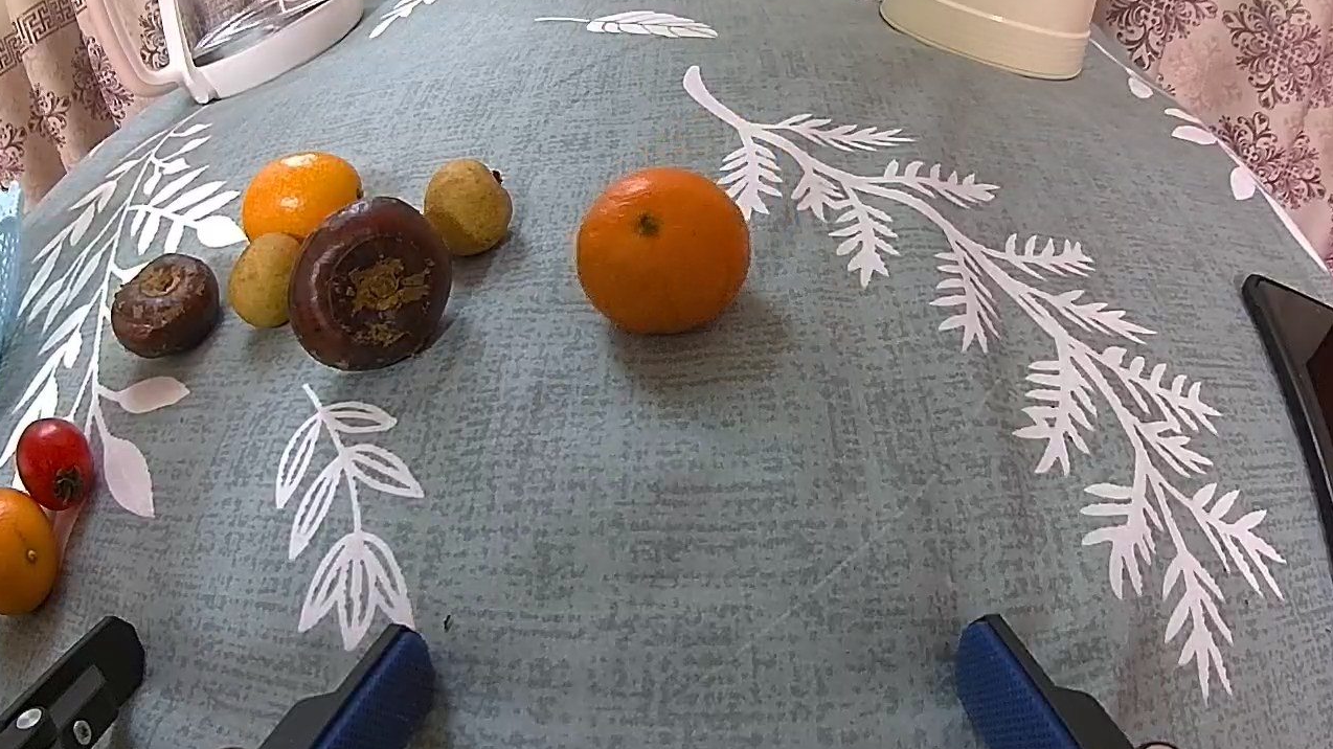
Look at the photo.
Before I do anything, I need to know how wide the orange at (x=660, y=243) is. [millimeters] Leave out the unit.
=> 40
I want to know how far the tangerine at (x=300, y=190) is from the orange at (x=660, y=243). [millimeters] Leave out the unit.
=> 121
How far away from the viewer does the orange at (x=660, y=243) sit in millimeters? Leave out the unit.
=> 136
